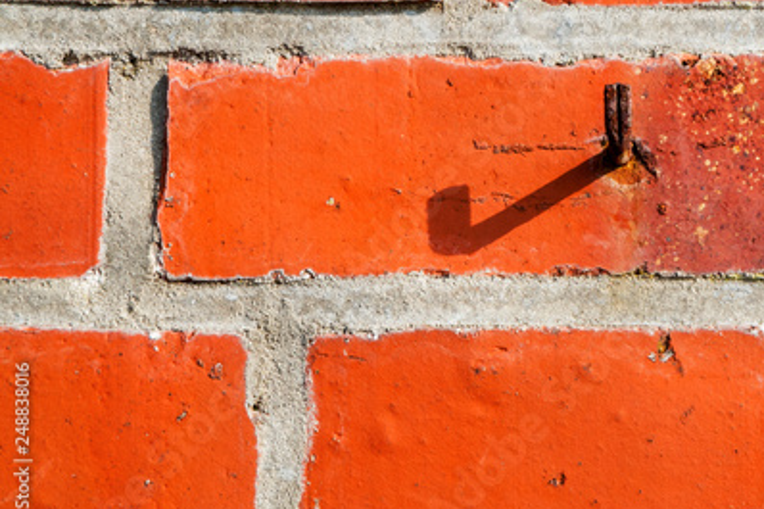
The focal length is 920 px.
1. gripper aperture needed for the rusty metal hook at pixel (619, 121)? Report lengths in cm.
0.5 centimetres
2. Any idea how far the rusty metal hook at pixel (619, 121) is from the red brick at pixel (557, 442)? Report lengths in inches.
3.2 inches
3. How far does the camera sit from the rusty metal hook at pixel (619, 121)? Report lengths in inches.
7.7 inches
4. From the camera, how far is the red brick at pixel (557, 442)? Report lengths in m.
0.224 metres
